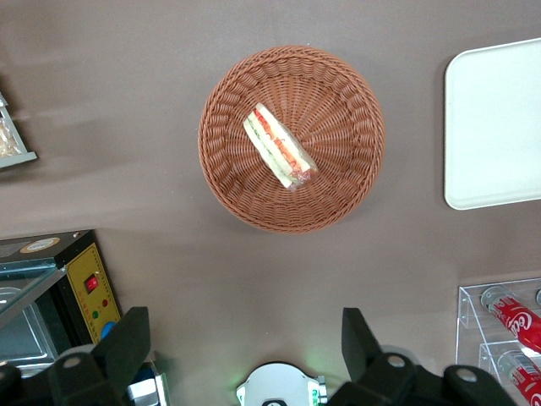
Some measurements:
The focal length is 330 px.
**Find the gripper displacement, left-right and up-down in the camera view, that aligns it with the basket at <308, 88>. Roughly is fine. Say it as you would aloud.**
seventy-two millimetres right and one hundred eighty millimetres up

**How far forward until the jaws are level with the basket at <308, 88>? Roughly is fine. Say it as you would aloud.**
three hundred ninety-four millimetres

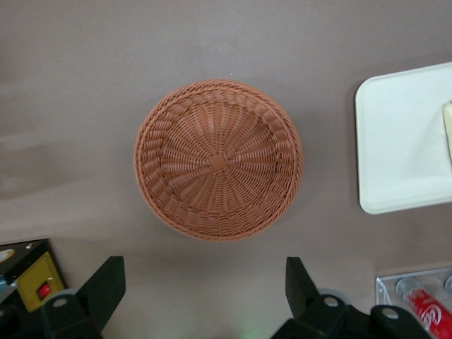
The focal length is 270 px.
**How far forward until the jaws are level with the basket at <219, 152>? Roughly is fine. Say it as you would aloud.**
three hundred fifty-four millimetres

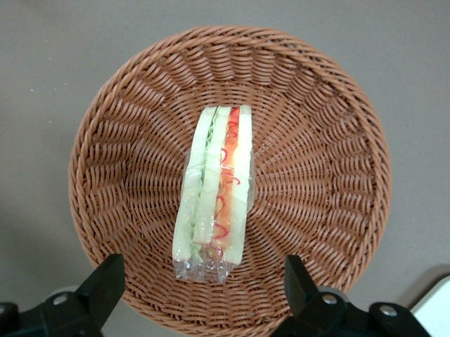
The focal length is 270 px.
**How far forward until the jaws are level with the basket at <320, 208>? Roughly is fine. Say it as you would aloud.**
one hundred twenty-six millimetres

